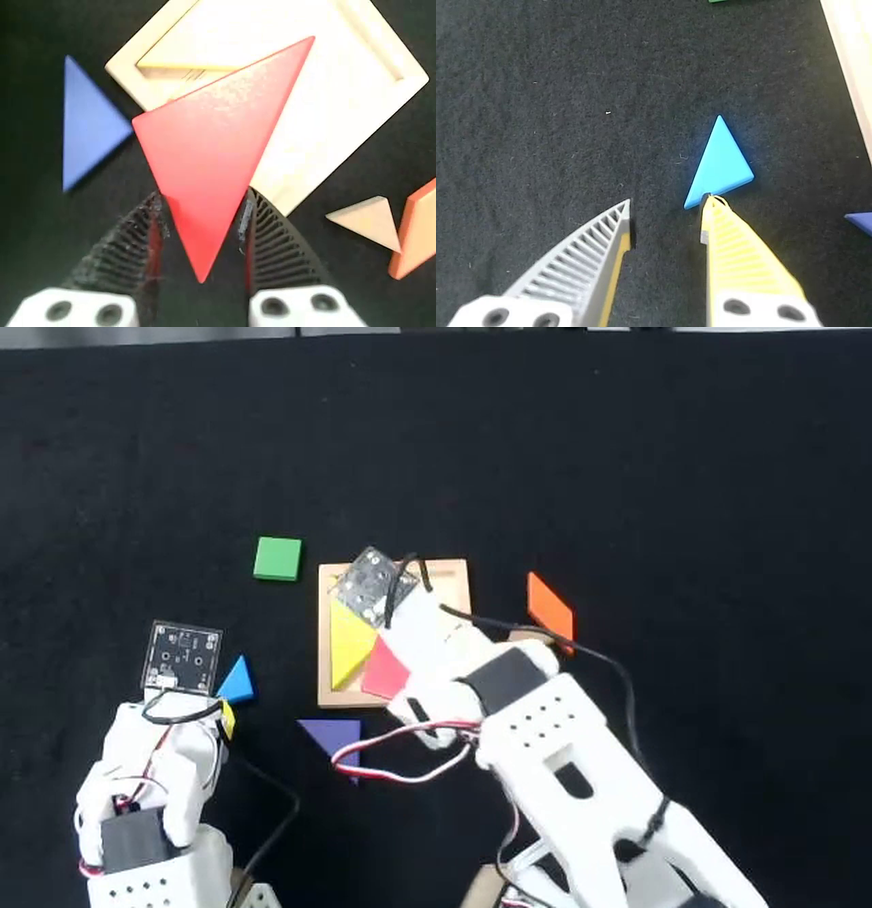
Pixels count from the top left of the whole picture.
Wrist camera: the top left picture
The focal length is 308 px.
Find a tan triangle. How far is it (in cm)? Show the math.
Position in the image: (368, 221)
Endpoints: (361, 235), (380, 196)
Size in pixels = √((380 - 361)² + (235 - 196)²) = 43 px
Physical size ≈ 2.5 cm
Depth = focal length × physical size / size in pixels = 308 × 2.5 / 43 = 17.9 cm
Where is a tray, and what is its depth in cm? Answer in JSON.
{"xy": [340, 81], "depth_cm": 17.2}
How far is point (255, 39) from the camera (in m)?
0.166
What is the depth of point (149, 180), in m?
0.169
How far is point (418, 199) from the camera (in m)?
0.173
